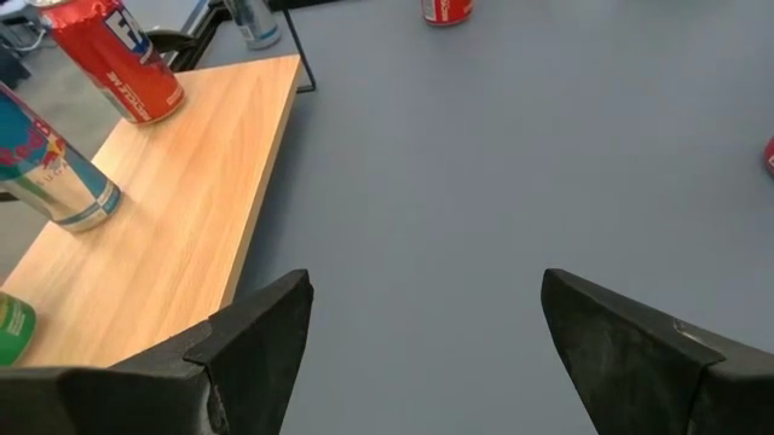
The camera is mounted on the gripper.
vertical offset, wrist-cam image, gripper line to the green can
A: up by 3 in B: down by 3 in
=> B
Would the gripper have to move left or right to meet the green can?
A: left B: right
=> A
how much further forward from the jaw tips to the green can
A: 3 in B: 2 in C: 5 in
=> C
